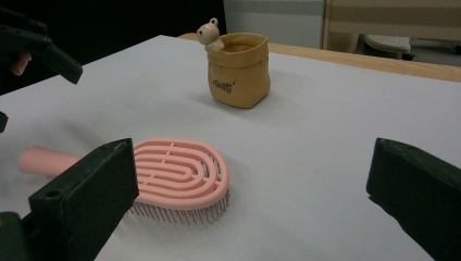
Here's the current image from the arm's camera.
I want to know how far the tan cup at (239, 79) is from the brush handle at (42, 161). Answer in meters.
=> 0.224
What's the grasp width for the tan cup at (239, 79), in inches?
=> 2.9
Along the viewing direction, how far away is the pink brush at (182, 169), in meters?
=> 0.196
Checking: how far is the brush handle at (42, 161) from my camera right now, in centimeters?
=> 23.4
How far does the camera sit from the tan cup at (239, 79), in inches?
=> 11.2
